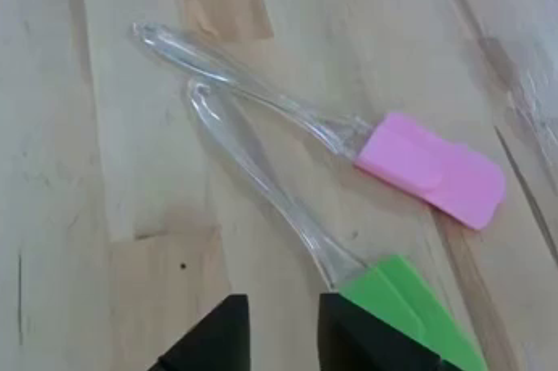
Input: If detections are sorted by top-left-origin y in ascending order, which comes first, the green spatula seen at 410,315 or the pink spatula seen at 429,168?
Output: the pink spatula
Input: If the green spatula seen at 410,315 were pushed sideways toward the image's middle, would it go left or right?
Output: left
